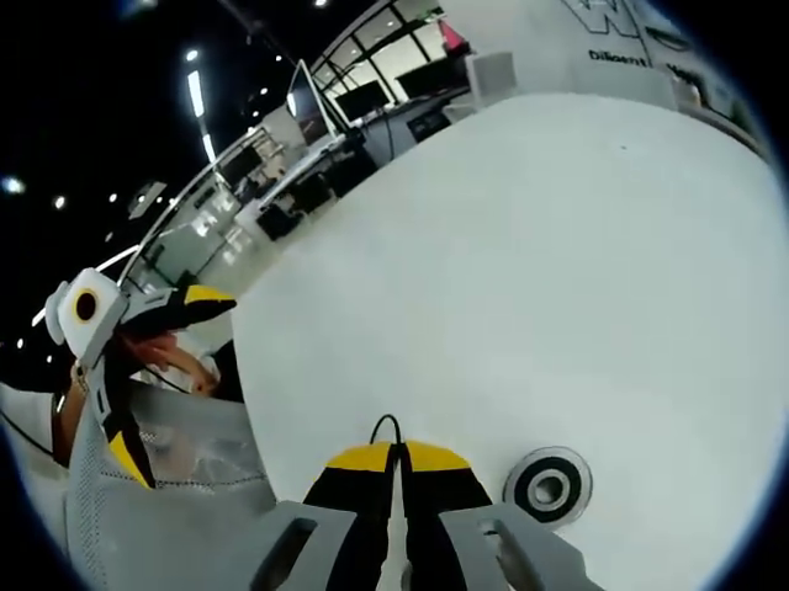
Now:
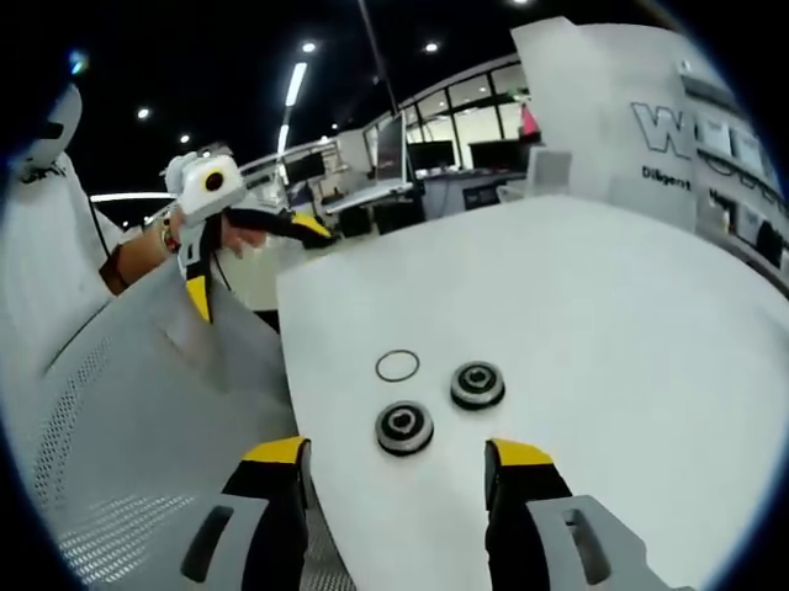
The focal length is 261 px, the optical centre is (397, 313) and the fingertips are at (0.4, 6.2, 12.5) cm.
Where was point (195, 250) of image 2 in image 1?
[104, 398]
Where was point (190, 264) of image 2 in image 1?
[105, 419]
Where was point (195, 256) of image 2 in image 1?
[106, 407]
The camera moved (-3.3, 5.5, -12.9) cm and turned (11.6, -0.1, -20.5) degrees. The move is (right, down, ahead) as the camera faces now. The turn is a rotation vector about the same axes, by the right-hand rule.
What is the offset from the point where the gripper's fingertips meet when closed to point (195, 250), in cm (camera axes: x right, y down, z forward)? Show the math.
In image 1: (104, 398)
Lens distortion: too large to triangulate
Estimated depth ≈ 19.8 cm
Right of the camera ≈ -20.3 cm
Down from the camera ≈ -6.4 cm
From the fingertips = (right, down, depth) − fingertips = (-20.3, -6.4, 19.8) − (0.4, 6.2, 12.5) = (-20.7, -12.6, 7.3) cm
Is that point where the fingertips would close? no
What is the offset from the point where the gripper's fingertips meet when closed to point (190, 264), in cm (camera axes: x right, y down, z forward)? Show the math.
In image 1: (105, 419)
Lens distortion: too large to triangulate
Estimated depth ≈ 19.0 cm
Right of the camera ≈ -20.0 cm
Down from the camera ≈ -4.8 cm
From the fingertips = (right, down, depth) − fingertips = (-20.0, -4.8, 19.0) − (0.4, 6.2, 12.5) = (-20.4, -11.0, 6.5) cm
Is that point where the fingertips would close? no
